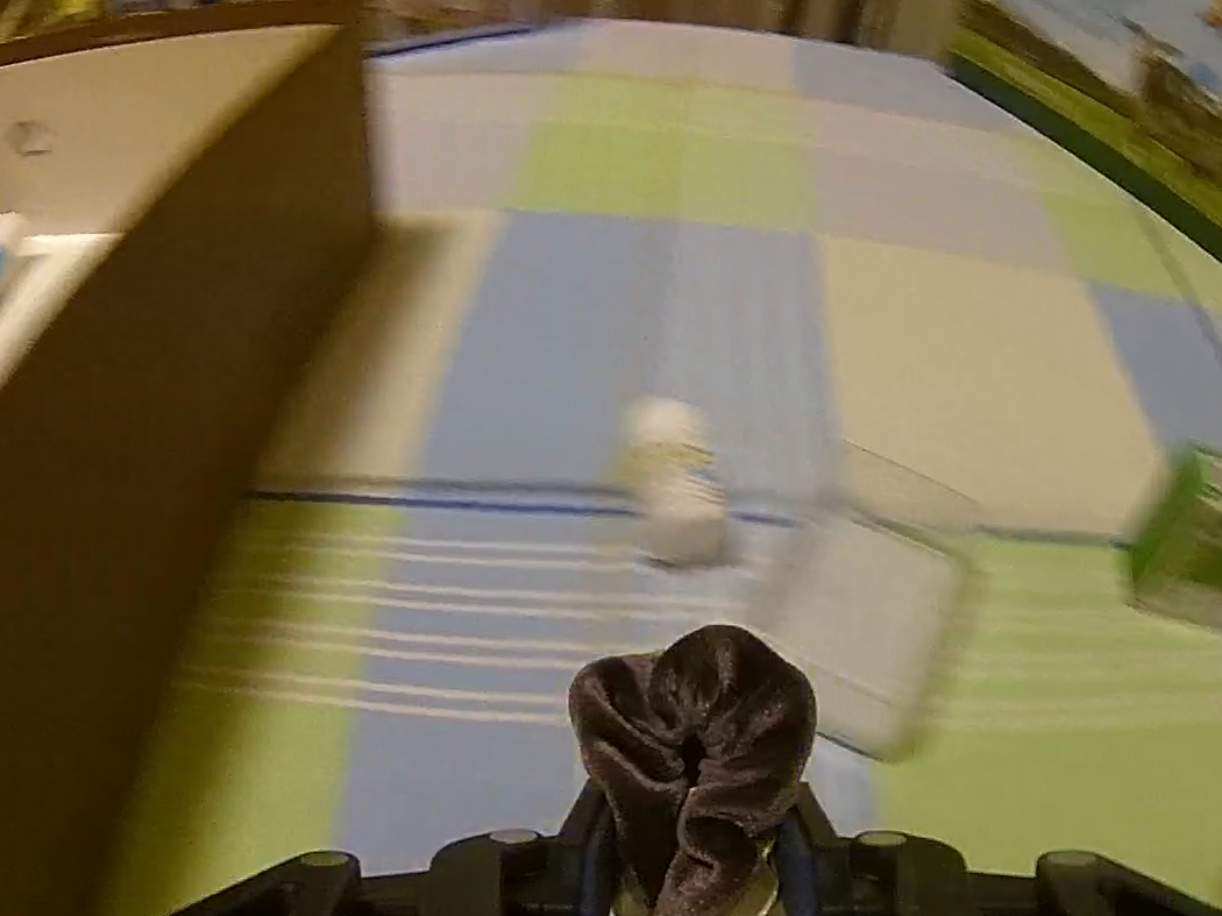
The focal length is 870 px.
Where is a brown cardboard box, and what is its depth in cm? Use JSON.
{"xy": [96, 504], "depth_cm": 16.7}
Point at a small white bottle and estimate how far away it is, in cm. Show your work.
Location: (674, 487)
Edge pixels: (650, 396), (697, 567)
Size in the image = √((697 − 650)² + (567 − 396)²) = 177 px
True size ≈ 5.6 cm
Distance from the camera = focal length × true size ÷ size in the image = 870 × 5.6 ÷ 177 = 27.5 cm
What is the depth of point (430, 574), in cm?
25.3
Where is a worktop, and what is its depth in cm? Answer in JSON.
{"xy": [608, 236], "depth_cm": 36.1}
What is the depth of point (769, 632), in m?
0.256
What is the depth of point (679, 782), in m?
0.126
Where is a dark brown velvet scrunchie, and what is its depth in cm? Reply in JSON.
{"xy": [695, 754], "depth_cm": 12.9}
